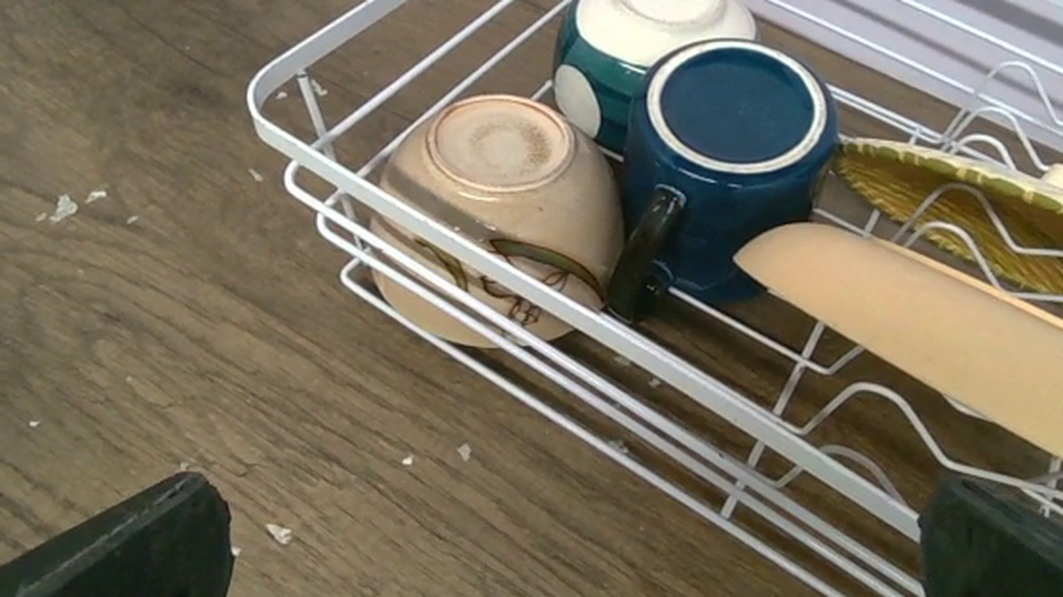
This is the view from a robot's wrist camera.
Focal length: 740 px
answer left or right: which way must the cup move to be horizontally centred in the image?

Left.

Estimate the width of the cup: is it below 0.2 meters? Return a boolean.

True

